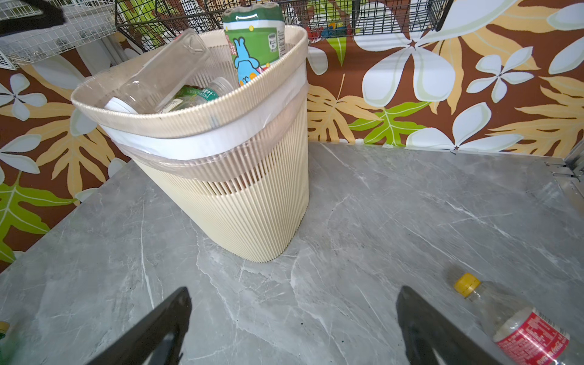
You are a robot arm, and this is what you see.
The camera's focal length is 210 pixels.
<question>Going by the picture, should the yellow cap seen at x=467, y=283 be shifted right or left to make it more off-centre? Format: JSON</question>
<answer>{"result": "right"}</answer>
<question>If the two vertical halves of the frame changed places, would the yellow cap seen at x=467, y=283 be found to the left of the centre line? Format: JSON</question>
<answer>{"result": "yes"}</answer>
